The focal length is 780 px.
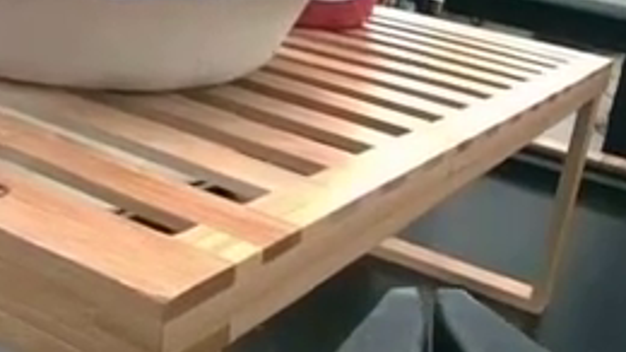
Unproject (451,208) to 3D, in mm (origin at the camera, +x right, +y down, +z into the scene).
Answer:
(121, 28, 674)

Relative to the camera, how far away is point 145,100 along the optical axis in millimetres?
241

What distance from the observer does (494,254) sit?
0.594m

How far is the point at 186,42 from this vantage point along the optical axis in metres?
0.233

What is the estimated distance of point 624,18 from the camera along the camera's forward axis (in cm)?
110.9

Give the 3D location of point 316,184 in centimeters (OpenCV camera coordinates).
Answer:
(0.1, 0.2, 19.6)

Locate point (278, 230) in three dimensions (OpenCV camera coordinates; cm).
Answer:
(-0.7, 1.2, 16.9)

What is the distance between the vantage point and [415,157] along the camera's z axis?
229 mm

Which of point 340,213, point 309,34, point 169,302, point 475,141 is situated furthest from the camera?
point 309,34

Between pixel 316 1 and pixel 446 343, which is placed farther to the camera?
pixel 316 1

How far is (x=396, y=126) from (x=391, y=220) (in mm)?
52

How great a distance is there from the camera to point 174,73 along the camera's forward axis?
242mm

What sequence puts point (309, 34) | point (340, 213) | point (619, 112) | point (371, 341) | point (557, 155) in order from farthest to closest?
point (619, 112)
point (557, 155)
point (309, 34)
point (340, 213)
point (371, 341)

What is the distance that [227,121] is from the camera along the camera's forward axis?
23.2 cm

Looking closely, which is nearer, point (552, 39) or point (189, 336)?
point (189, 336)

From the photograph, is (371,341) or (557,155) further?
(557,155)

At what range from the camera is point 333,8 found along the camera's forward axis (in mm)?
388

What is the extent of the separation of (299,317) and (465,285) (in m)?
0.124

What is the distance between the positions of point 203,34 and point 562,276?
418mm

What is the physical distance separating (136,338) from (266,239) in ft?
0.113

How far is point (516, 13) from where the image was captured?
1212 mm

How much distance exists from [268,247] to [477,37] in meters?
0.329

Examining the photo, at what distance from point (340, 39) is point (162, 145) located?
19.8 centimetres
